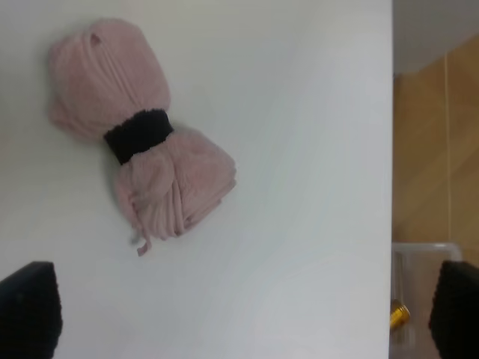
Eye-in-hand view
camera-to-towel at (x=142, y=134) distance - 14.3 inches
gripper lateral delta to the towel at (x=142, y=134) - 2.9 inches left
